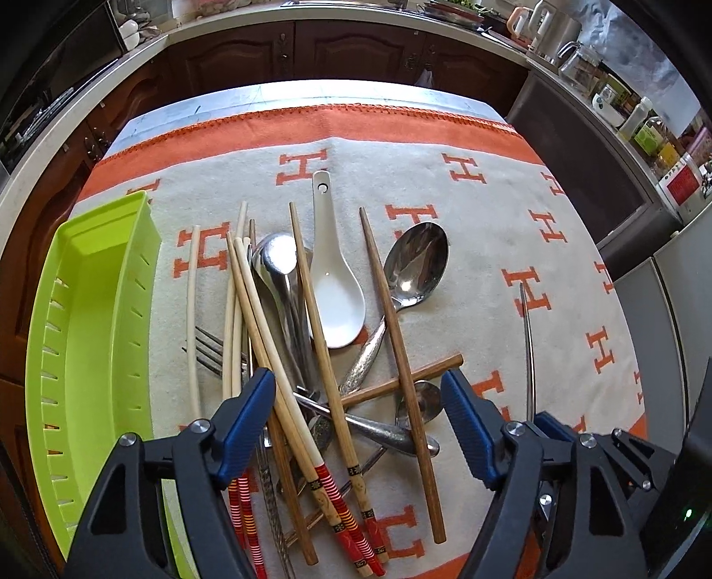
Find which of the spot at (465, 229) and the spot at (469, 417) lies farther from the camera.
(A) the spot at (469, 417)
(B) the spot at (465, 229)
Answer: B
Quick one: depth of the spot at (552, 303)?
(A) 35.0 centimeters
(B) 12.0 centimeters
(C) 20.5 centimeters
Answer: C
Estimate how far from the lens the spot at (156, 405) is.
(A) 20.8 centimeters
(B) 13.6 centimeters
Answer: B
